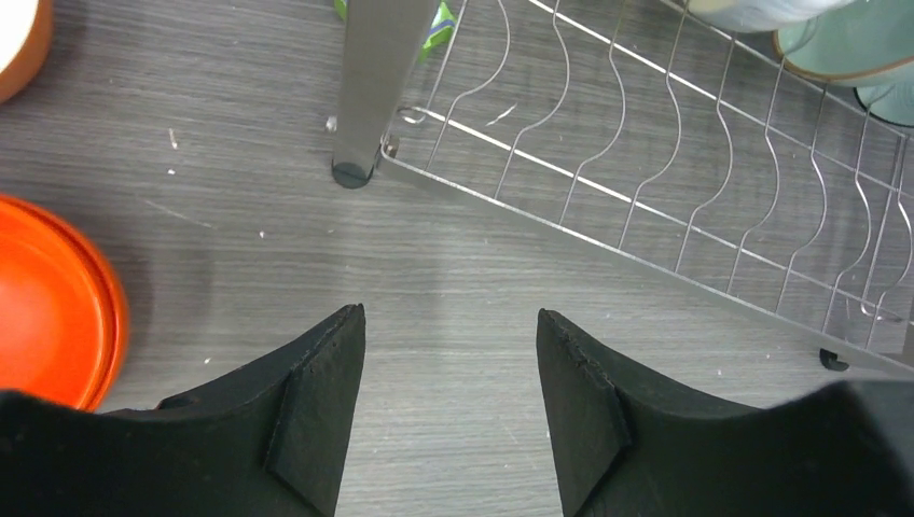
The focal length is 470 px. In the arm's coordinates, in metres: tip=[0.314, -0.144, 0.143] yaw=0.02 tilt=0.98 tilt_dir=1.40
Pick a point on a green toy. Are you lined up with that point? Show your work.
Green toy: at (445, 21)
Where the gripper would land if lowered vertically: (393, 309)
Error right in the image ≈ 0.024 m
Error up in the image ≈ 0.166 m
Image right, in the arm's axes = (cos(yaw), sin(yaw)) = (cos(0.02), sin(0.02)) = (1.000, 0.020)
Image up, in the arm's axes = (-sin(yaw), cos(yaw)) = (-0.020, 1.000)
Move = error right * image right + error up * image up = 0.024 * (1.000, 0.020) + 0.166 * (-0.020, 1.000) = (0.021, 0.166) m
New position = tip + move = (0.314, -0.144) + (0.021, 0.166) = (0.335, 0.022) m
Distance to move = sqrt(0.021^2 + 0.166^2) = 0.167 m
Lined up (within 0.02 m)? 0.167 >= 0.02, so no
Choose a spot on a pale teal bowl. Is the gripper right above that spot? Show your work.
Pale teal bowl: at (848, 49)
Where the gripper would land if lowered vertically: (393, 309)
Error right in the image ≈ 0.258 m
Error up in the image ≈ 0.154 m
Image right, in the arm's axes = (cos(yaw), sin(yaw)) = (cos(0.02), sin(0.02)) = (1.000, 0.020)
Image up, in the arm's axes = (-sin(yaw), cos(yaw)) = (-0.020, 1.000)
Move = error right * image right + error up * image up = 0.258 * (1.000, 0.020) + 0.154 * (-0.020, 1.000) = (0.255, 0.159) m
New position = tip + move = (0.314, -0.144) + (0.255, 0.159) = (0.569, 0.015) m
Distance to move = sqrt(0.255^2 + 0.159^2) = 0.301 m
Lined up (within 0.02 m)? 0.301 >= 0.02, so no
